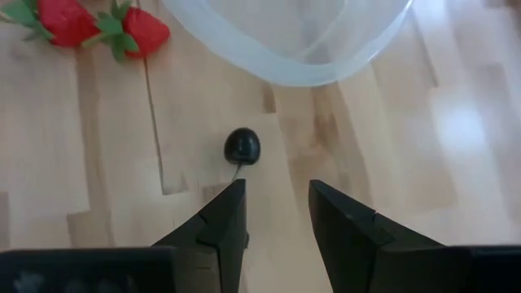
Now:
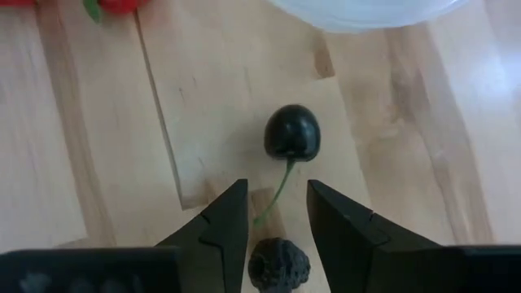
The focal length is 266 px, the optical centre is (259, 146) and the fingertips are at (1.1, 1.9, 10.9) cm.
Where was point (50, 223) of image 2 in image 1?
[62, 198]
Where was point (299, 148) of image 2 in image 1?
[246, 157]
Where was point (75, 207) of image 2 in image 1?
[83, 187]
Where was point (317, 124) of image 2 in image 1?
[258, 141]
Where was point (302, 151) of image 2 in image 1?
[247, 159]
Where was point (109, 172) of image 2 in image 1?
[112, 163]
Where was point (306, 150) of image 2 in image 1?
[250, 158]
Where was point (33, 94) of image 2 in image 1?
[64, 103]
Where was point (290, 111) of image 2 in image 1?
[242, 131]
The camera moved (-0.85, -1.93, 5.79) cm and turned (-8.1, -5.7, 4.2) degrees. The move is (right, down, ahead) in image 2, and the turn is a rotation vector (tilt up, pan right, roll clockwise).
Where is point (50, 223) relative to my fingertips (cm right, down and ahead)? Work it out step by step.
Match in image 1: (62, 198)
Lens distortion: small
With the camera's turn undone = (62, 198) rotated by (8.1, 5.7, -4.2) degrees = (106, 170)
Parallax in x = 106 - 50 = 56 px
Pixels from centre = 106 - 259 = -153 px
Depth = (focal length * move right - pixels from centre * move ahead) / parallax = (266 * (-0.85) - (-153) * 5.79) / 56 = (-226.1 - (-885.87)) / 56 = 659.77 / 56 = 11.8 cm
Right of the camera ~ -9.5 cm
Down from the camera ~ 3.5 cm
Offset = (right, down, depth) - fingertips = (-9.5, 3.5, 11.8) - (1.1, 1.9, 10.9) = (-10.6, 1.6, 0.9) cm
Is that point where the fingertips would close? no
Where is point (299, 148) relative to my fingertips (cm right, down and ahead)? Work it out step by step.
Match in image 1: (246, 157)
Lens distortion: small
With the camera's turn undone = (246, 157) rotated by (8.1, 5.7, -4.2) degrees = (272, 119)
Parallax in y = 119 - 148 = -29 px
Pixels from centre = 119 - 146 = -27 px
Depth = (focal length * move down - pixels from centre * move ahead) / parallax = (266 * (-1.93) - (-27) * 5.79) / (-29) = (-513.38 - (-156.33)) / (-29) = -357.05 / (-29) = 12.3 cm
Right of the camera = (x - centre x) * depth / focal length = (299 - 259) * 12.3 / 266 = 1.8 cm
Down from the camera = (y - centre y) * depth / focal length = (148 - 146) * 12.3 / 266 = 0.1 cm
Offset = (right, down, depth) - fingertips = (1.8, 0.1, 12.3) - (1.1, 1.9, 10.9) = (0.7, -1.8, 1.4) cm
Is that point where the fingertips would close? no
